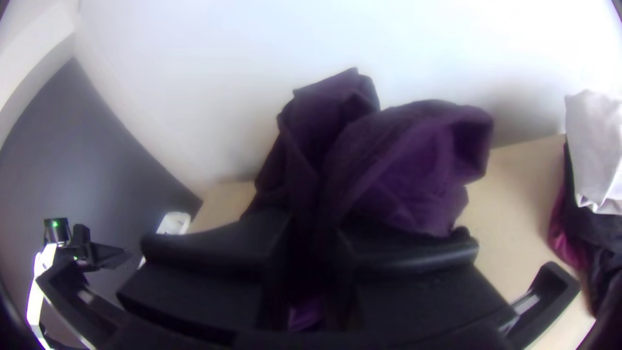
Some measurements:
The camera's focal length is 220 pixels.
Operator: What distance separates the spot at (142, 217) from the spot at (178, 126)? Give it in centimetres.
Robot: 94.6 centimetres
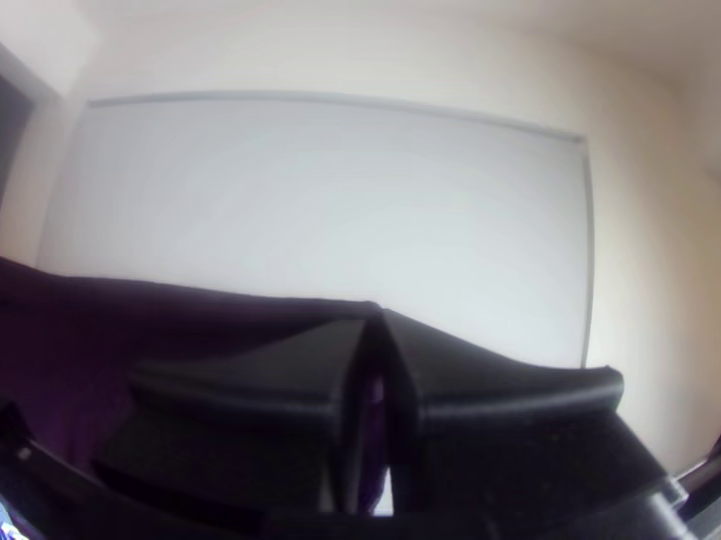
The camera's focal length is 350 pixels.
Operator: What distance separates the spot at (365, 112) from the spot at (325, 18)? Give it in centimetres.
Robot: 39.1 centimetres
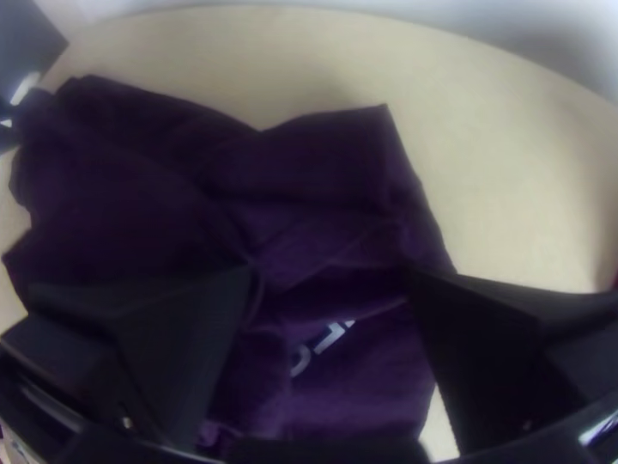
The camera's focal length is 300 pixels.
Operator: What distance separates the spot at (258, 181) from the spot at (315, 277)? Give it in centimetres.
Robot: 5.8 centimetres
